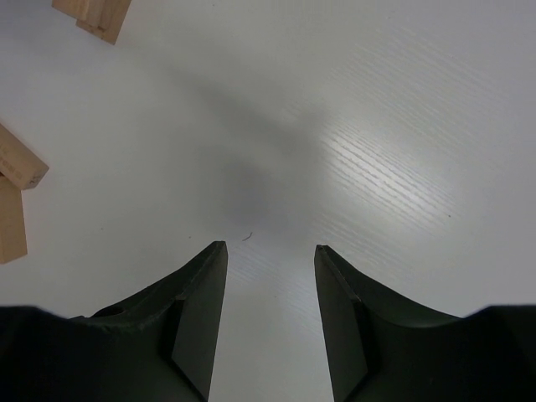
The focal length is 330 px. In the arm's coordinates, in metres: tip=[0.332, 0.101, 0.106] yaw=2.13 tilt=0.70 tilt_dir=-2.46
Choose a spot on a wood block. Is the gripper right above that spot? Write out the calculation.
Wood block: pixel (13, 247)
Where the gripper would land: (284, 207)
Gap right in the picture ≈ -0.238 m
Gap up in the picture ≈ -0.037 m
Picture right, in the arm's axes = (cos(yaw), sin(yaw)) = (cos(2.13), sin(2.13)) = (-0.531, 0.848)
Picture up, in the arm's axes = (-sin(yaw), cos(yaw)) = (-0.848, -0.531)
Move = gap right * picture right + gap up * picture up = -0.238 * (-0.531, 0.848) + (-0.037) * (-0.848, -0.531) = (0.158, -0.182) m
Goal = tip + move = (0.332, 0.101) + (0.158, -0.182) = (0.490, -0.081) m
Distance to move = sqrt(0.158^2 + (-0.182)^2) = 0.241 m
Lined up (within 0.02 m)? 0.241 >= 0.02, so no
